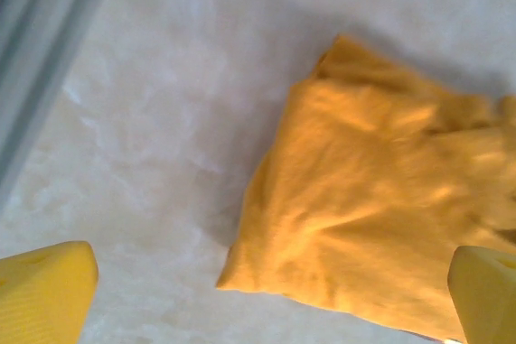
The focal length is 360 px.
<question>Is the fabric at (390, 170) positioned less than 6 centimeters from the arm's fingertips? Write 1 for yes and 0 for no.</question>
<answer>0</answer>
